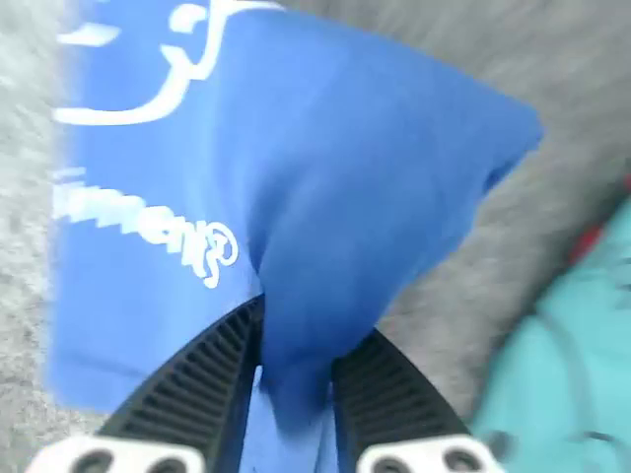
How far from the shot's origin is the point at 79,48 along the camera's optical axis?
0.164 m

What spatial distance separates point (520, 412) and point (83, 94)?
0.651 feet

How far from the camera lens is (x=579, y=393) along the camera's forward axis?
155 millimetres

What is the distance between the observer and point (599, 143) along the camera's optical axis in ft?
0.555

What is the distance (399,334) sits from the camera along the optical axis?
20.4cm

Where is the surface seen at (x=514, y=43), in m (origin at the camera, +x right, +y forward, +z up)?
(0.072, 0.159, 0.067)

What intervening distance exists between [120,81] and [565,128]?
16.5cm

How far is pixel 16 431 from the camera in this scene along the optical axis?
23.4cm

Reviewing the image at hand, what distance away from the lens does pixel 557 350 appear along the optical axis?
161 mm

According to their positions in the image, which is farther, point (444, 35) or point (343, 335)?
point (444, 35)

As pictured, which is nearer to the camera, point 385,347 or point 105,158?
point 385,347

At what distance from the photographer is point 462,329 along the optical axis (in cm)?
20.1

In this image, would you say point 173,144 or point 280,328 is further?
point 173,144

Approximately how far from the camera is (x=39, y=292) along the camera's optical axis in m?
0.203

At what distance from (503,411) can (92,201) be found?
177 mm

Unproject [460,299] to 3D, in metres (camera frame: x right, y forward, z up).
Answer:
(0.065, 0.196, -0.029)

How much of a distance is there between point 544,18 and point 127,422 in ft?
0.571

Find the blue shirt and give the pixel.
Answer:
[325,188]
